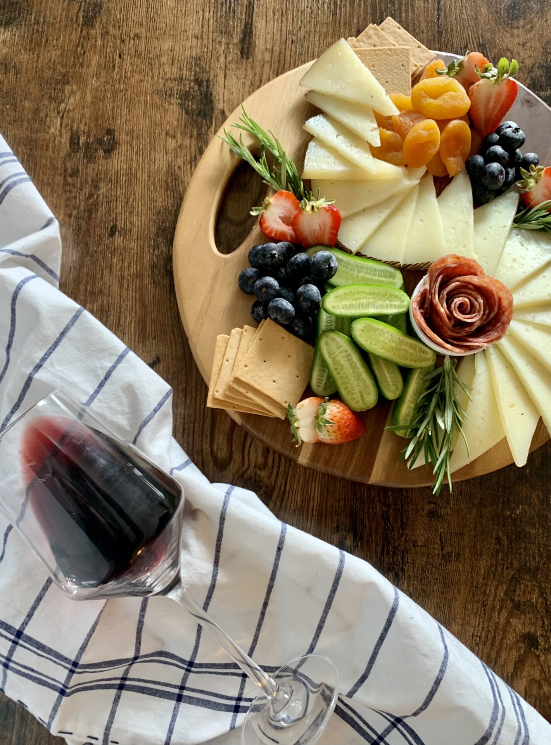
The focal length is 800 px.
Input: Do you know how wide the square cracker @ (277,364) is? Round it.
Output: 2 inches
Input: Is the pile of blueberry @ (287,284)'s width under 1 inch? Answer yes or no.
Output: no
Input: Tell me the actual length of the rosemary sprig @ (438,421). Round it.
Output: 4 inches
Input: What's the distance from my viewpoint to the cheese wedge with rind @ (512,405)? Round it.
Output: 21 inches
